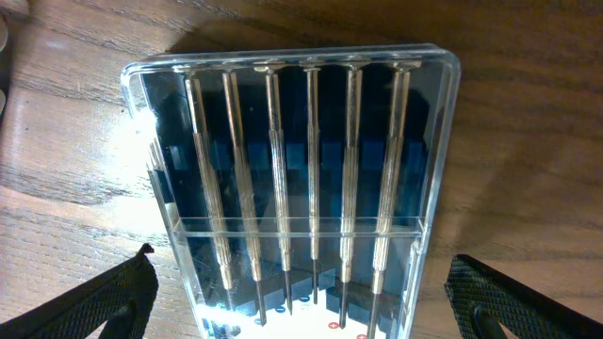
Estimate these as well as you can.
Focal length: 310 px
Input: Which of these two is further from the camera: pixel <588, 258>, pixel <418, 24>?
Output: pixel <588, 258>
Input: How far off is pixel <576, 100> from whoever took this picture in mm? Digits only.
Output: 77
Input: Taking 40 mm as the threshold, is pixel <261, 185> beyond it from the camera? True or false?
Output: True
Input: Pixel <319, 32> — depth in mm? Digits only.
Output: 73
